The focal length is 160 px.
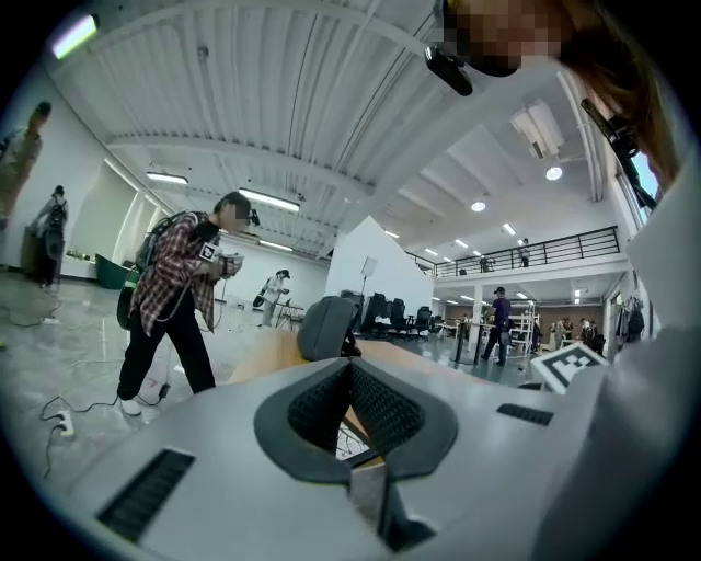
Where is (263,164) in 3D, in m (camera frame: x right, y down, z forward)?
(-1.445, -1.902, 2.259)

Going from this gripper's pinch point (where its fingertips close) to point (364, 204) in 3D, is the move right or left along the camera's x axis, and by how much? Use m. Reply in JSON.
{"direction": "right", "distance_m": 0.246}

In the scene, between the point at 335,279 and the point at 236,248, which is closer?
the point at 335,279

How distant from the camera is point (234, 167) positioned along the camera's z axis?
89.49 inches

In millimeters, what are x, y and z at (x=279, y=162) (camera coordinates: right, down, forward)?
(-1020, -1688, 2012)

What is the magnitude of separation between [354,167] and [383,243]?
2547mm

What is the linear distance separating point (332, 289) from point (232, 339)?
2.301 metres

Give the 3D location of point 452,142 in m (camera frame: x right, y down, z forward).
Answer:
(1.034, -1.374, 1.233)

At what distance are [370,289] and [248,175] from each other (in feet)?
12.166

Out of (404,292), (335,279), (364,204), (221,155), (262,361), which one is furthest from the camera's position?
(404,292)

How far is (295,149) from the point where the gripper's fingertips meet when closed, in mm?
2752

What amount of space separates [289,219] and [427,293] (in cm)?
463.4

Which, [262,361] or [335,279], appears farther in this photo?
[335,279]

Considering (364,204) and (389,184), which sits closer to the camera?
(389,184)

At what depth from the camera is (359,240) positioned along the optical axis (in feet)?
13.656

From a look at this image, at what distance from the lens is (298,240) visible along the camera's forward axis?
17.111 ft

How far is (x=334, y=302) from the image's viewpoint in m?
0.672

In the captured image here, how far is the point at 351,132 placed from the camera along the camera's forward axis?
1625mm

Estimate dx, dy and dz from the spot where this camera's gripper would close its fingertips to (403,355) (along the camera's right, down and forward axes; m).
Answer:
(0.337, 0.444, 0.882)

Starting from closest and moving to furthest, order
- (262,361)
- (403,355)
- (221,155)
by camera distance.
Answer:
(262,361) < (403,355) < (221,155)

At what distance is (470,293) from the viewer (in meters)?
5.093

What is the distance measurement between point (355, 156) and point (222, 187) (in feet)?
9.996

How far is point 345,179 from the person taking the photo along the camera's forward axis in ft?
7.774

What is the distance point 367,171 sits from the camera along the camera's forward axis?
7.428 ft

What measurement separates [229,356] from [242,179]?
315.9 centimetres

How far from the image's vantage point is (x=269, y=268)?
16.853 ft

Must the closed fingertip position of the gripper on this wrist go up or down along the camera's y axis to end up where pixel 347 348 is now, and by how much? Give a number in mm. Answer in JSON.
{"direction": "down", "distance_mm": 270}
